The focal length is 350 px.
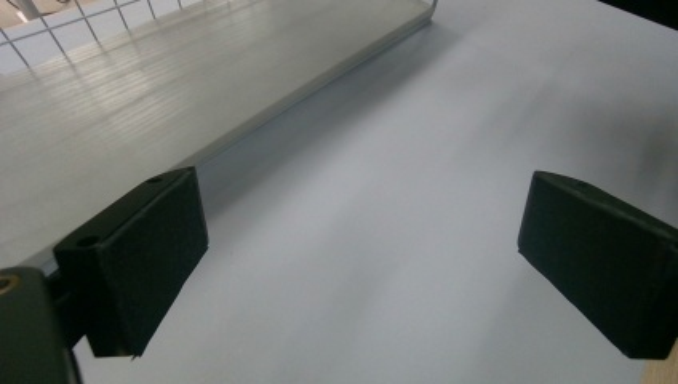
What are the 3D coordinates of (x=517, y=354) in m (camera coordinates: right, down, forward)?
(0.090, 0.082, 0.175)

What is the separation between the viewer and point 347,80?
291 mm

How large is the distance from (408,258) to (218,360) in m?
0.11

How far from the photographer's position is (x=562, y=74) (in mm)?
321

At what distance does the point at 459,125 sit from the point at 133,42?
26.6 cm

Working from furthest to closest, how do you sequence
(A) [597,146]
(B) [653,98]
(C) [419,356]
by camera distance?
(B) [653,98]
(A) [597,146]
(C) [419,356]

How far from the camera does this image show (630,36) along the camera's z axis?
370mm

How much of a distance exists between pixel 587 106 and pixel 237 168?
0.29 metres

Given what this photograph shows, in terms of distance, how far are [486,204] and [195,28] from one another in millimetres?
270

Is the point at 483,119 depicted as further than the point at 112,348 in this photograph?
Yes

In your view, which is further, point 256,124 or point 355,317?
point 256,124

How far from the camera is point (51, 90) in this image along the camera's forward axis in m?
0.24

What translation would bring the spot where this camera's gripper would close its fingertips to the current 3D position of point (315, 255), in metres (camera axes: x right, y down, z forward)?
(-0.023, 0.034, 0.086)

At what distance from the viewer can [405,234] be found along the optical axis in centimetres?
21.0

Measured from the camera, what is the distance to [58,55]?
0.846ft

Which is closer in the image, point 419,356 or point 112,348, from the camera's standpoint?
point 112,348

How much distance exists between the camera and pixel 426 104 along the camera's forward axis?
281 mm

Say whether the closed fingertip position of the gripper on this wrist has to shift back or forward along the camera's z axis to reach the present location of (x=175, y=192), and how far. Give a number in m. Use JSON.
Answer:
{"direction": "back", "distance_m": 0.033}

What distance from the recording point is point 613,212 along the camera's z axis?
0.07 m

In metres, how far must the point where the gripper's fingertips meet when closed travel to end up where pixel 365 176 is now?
0.12

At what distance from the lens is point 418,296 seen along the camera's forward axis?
0.617ft

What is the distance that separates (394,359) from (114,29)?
1.131ft

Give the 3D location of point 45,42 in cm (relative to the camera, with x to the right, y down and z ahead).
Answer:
(-24.4, -12.4, 28.6)

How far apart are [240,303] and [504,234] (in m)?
0.16

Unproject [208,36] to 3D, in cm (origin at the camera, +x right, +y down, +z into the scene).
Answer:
(-10.8, -13.0, 28.7)

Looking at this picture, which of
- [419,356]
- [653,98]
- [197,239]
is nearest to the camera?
[197,239]

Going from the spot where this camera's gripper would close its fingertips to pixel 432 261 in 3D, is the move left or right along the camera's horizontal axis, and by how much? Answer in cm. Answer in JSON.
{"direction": "right", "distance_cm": 4.4}
